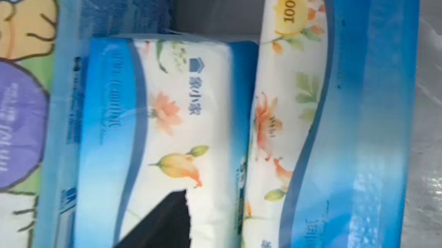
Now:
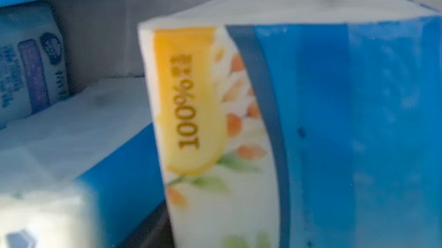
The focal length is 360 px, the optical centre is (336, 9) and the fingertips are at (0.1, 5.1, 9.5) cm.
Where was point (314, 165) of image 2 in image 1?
[346, 42]
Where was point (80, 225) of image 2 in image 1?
[225, 62]
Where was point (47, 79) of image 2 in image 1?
[166, 21]
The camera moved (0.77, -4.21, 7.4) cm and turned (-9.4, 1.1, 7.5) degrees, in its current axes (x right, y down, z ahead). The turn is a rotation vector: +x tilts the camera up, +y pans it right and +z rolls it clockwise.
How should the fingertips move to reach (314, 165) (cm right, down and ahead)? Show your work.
In image 1: (346, 42)
Lens distortion: small
Without the rotation = (346, 42) rotated by (9.4, -1.1, -7.5) degrees = (339, -18)
Disparity in y = -18 − 165 = -183 px
Pixels from centre = -18 − 9 = -27 px
Depth = (focal length × move down − pixels from centre × move ahead) ÷ disparity = (360 × (-4.21) − (-27) × 7.4) ÷ (-183) = (-1515.6 − (-199.8)) ÷ (-183) = -1315.8 ÷ (-183) = 7.2 cm
Right of the camera ≈ -0.5 cm
Down from the camera ≈ 2.9 cm
From the fingertips = (right, down, depth) − fingertips = (-0.5, 2.9, 7.2) − (0.1, 5.1, 9.5) = (-0.6, -2.2, -2.3) cm
Between the fingers? no
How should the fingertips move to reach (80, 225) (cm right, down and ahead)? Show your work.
In image 1: (225, 62)
Lens distortion: small
Without the rotation = (225, 62) rotated by (9.4, -1.1, -7.5) degrees = (223, 17)
Disparity in y = 17 − 225 = -208 px
Pixels from centre = 17 − 9 = 8 px
Depth = (focal length × move down − pixels from centre × move ahead) ÷ disparity = (360 × (-4.21) − 8 × 7.4) ÷ (-208) = (-1515.6 − 59.2) ÷ (-208) = -1574.8 ÷ (-208) = 7.6 cm
Right of the camera ≈ -5.4 cm
Down from the camera ≈ 4.3 cm
From the fingertips = (right, down, depth) − fingertips = (-5.4, 4.3, 7.6) − (0.1, 5.1, 9.5) = (-5.5, -0.8, -1.9) cm
Between the fingers? no
